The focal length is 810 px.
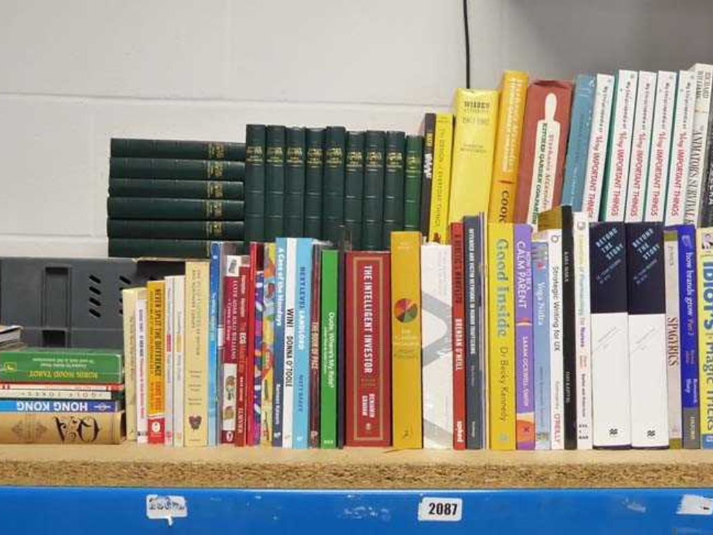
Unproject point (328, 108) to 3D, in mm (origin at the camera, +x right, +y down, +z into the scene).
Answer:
(-42, -248, 1260)

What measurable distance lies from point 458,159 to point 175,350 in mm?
407

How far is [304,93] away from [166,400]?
0.57 meters

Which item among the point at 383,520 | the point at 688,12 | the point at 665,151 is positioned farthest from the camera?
the point at 688,12

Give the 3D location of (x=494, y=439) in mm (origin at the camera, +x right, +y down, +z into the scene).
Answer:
(148, 184, 853)

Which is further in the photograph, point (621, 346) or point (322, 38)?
point (322, 38)

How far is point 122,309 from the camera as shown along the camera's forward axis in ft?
3.25

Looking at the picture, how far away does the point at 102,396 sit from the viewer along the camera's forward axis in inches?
35.0

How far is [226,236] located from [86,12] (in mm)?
474

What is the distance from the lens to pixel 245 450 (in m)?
0.86

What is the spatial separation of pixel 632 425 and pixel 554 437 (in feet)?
0.28

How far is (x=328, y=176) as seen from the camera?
3.41 ft

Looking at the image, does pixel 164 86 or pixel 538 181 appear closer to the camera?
pixel 538 181

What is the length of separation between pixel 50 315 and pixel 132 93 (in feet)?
1.31

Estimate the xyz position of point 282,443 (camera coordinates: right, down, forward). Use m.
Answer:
(-0.08, 0.19, 0.87)

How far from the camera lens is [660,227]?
0.85m

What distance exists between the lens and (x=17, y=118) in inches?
50.3

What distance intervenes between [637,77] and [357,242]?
403 millimetres

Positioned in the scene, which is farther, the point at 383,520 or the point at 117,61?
the point at 117,61

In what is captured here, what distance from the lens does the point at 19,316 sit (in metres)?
1.04

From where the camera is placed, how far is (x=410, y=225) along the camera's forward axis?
1.02 meters

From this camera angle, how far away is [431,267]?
861mm

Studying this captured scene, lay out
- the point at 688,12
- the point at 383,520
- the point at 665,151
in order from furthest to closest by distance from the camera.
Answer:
the point at 688,12, the point at 665,151, the point at 383,520
